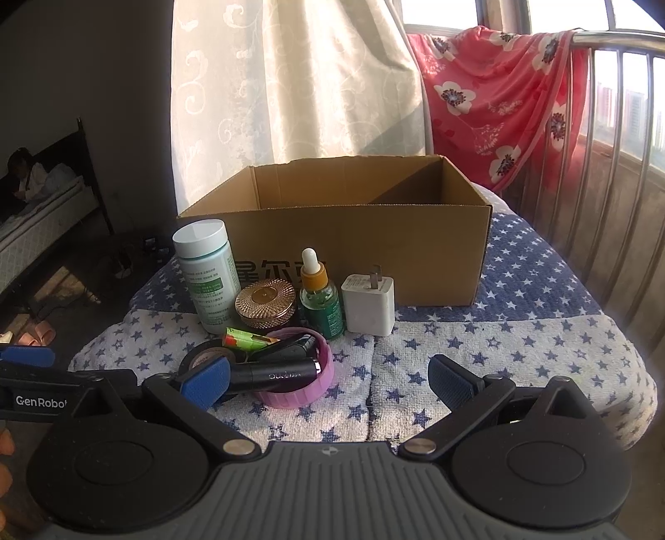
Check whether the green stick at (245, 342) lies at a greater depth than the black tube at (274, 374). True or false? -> true
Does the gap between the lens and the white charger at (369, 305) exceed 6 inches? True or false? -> true
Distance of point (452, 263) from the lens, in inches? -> 9.0 inches
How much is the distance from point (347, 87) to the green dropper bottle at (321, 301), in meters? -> 1.111 meters
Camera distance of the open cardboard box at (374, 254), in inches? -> 9.4 inches
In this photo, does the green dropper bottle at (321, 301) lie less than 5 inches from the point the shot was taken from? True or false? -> false
